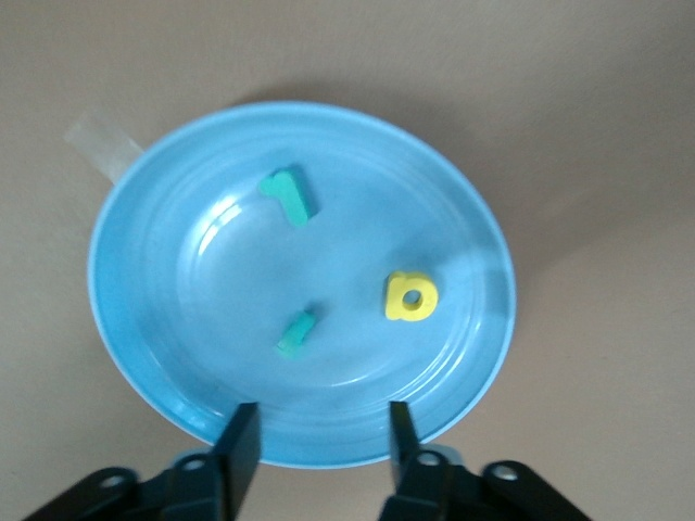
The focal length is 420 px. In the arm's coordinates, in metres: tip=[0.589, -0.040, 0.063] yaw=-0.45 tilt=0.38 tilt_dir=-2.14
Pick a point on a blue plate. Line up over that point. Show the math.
Blue plate: at (203, 274)
Spot straight below the gripper: (336, 328)
Error right in the image ≈ -0.065 m
Error up in the image ≈ 0.033 m
Image right, in the arm's axes = (cos(yaw), sin(yaw)) = (cos(-0.45), sin(-0.45)) = (0.900, -0.435)
Image up, in the arm's axes = (-sin(yaw), cos(yaw)) = (0.435, 0.900)
Move = error right × image right + error up × image up = -0.065 × (0.900, -0.435) + 0.033 × (0.435, 0.900) = (-0.044, 0.058) m
New position = tip + move = (0.589, -0.040) + (-0.044, 0.058) = (0.545, 0.018) m
Distance to move = √((-0.044)² + 0.058²) = 0.073 m
Lined up before the move (within 0.02 m)? 0.073 ≥ 0.02, so no
